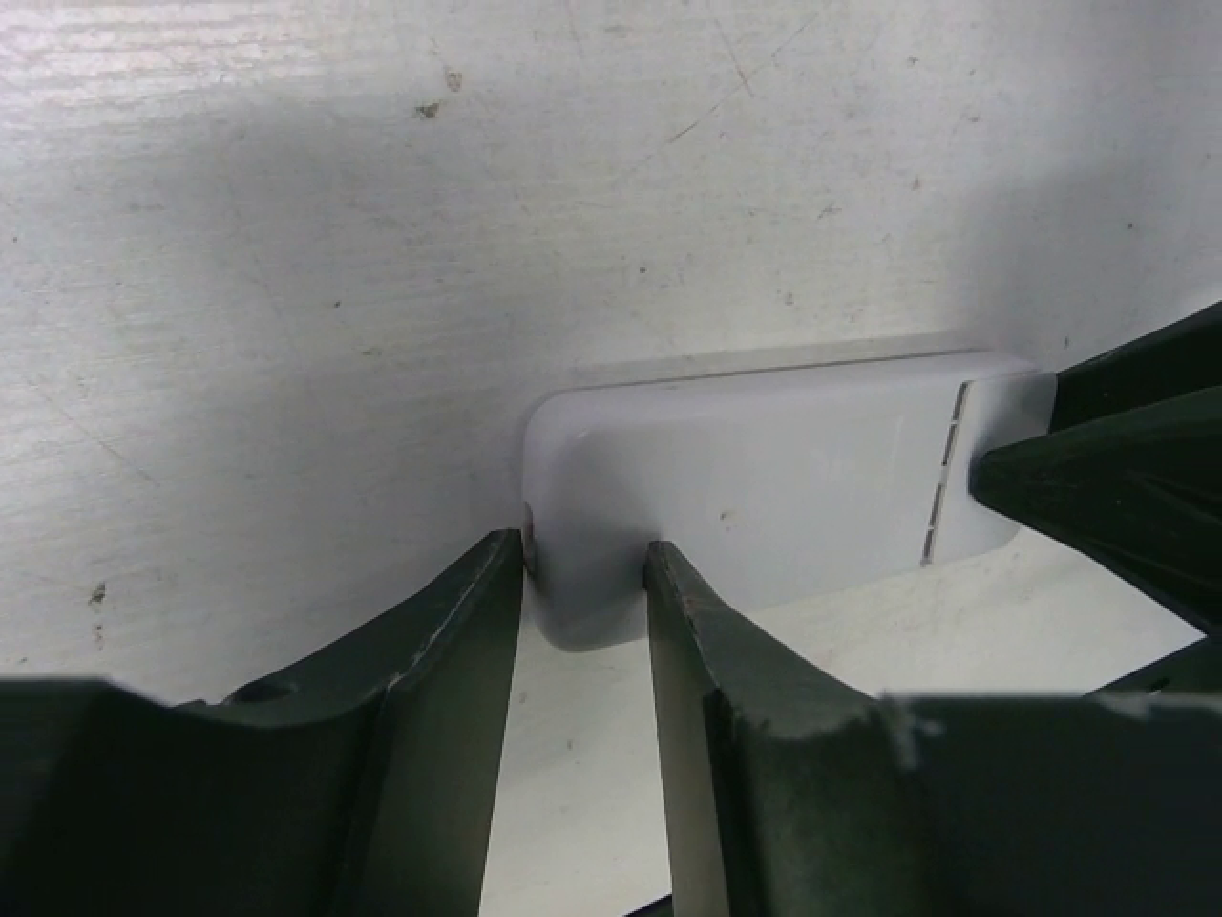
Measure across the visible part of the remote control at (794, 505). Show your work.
True size ≈ 5.2 cm
Opposite edges: (780, 370), (804, 596)
Size in pixels = √((804 - 780)² + (596 - 370)²) = 227 px
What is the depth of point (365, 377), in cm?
13.1
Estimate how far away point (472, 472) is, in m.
0.15
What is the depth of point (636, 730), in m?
0.19
